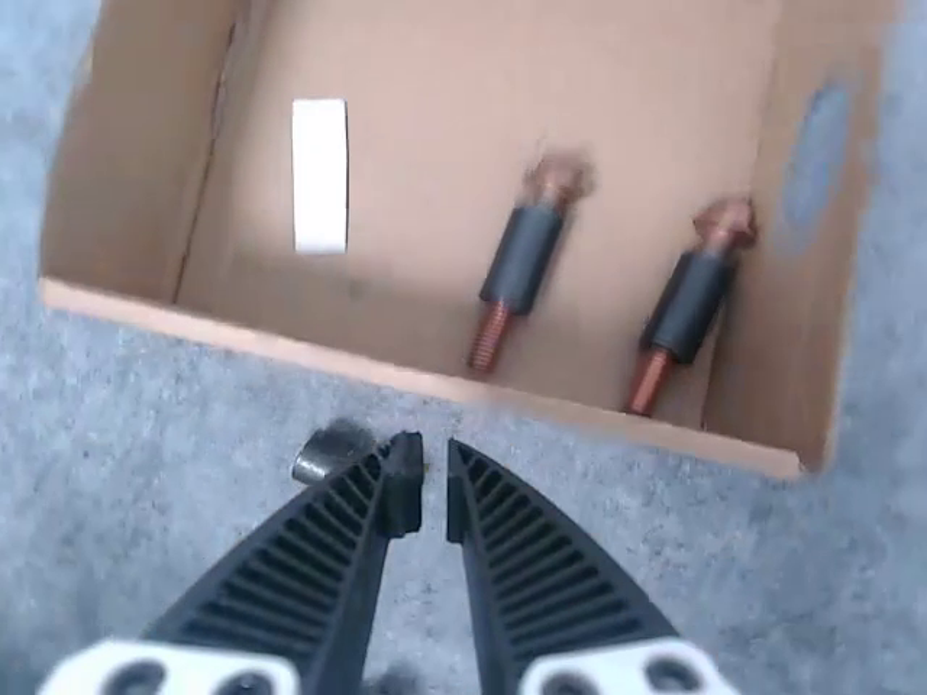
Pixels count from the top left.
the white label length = 2.1 in
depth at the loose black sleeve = 7.9 in
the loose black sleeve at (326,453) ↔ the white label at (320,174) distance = 3.7 in
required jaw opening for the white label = 0.7 in
